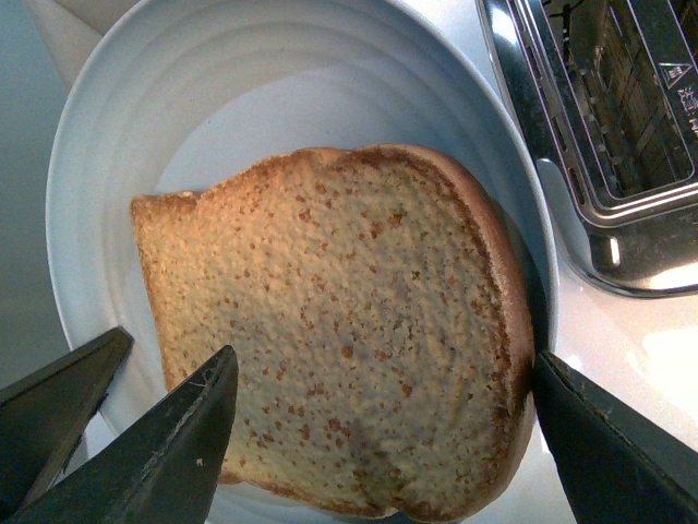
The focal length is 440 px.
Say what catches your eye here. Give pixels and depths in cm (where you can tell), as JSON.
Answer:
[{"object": "plate", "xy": [273, 97], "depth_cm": 15.4}, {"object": "toaster", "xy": [611, 131]}, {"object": "bread", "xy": [337, 326], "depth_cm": 12.4}]

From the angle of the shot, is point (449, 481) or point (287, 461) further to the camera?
point (287, 461)

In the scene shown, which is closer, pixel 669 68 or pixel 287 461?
pixel 287 461

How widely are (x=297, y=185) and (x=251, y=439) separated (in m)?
0.090

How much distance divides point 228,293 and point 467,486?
0.095 m

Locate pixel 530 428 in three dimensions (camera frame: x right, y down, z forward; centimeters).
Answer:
(4.5, 4.0, 10.6)

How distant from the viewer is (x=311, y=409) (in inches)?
5.27

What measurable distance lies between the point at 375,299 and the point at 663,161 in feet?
0.689

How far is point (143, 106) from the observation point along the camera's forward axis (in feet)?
0.566

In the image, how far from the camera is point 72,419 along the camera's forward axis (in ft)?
0.584

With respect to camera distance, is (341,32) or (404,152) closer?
(404,152)

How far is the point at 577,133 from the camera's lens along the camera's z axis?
0.243m

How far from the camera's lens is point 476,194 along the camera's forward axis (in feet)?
0.337

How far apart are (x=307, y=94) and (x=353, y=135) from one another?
0.023m

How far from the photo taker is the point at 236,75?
0.518 ft

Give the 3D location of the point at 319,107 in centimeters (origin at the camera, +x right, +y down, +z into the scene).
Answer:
(-1.0, -5.4, 14.7)

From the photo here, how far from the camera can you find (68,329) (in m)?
0.193

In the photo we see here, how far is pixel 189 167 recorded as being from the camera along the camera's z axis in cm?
17.8
